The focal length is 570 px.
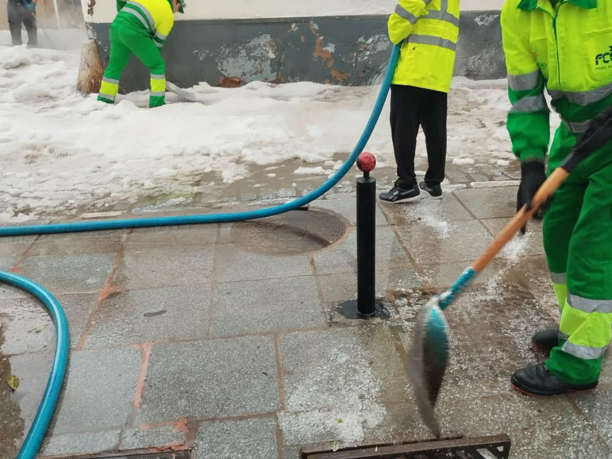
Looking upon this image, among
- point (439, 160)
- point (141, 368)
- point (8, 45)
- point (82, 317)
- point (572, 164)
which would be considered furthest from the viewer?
point (8, 45)

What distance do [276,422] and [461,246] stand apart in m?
2.07

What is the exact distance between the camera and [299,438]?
90.0 inches

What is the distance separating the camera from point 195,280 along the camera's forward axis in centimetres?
366

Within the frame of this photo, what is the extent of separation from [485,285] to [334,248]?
108 centimetres

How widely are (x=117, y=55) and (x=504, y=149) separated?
5392 mm

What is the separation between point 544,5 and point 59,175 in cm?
491

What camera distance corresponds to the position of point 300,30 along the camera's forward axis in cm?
899

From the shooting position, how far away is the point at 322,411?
2.43 metres

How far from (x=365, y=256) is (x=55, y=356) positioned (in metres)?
1.59

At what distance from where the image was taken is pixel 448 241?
13.2ft

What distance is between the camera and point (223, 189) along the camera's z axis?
527 cm

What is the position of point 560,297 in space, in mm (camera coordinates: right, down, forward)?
(1212, 323, 2668)

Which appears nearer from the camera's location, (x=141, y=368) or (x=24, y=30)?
(x=141, y=368)

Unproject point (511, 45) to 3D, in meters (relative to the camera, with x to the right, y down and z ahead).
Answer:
(0.85, -0.76, 2.33)

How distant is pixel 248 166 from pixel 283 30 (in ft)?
12.9

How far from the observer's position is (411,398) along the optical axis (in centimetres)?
248

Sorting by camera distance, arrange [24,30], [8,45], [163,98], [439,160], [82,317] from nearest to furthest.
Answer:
[82,317] < [439,160] < [163,98] < [8,45] < [24,30]

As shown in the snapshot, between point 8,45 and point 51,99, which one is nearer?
point 51,99

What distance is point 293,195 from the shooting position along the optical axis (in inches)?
197

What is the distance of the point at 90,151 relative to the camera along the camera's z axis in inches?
251

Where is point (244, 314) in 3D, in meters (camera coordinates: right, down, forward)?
(-0.34, 0.48, 3.23)
